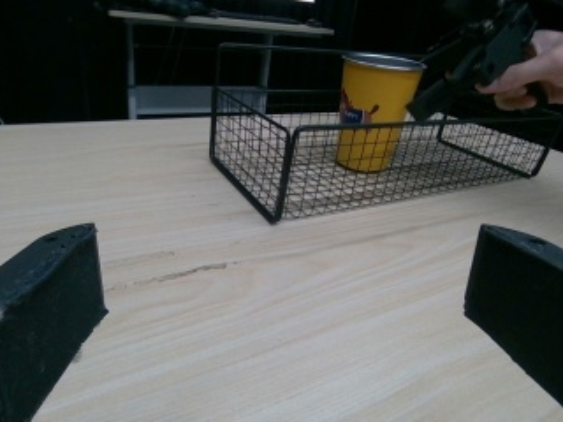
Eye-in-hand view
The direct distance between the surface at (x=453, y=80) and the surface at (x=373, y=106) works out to 7 cm.
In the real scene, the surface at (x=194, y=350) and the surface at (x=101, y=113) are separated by 196 cm, point to point.
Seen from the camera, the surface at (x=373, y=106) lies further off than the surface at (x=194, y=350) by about 20 cm.
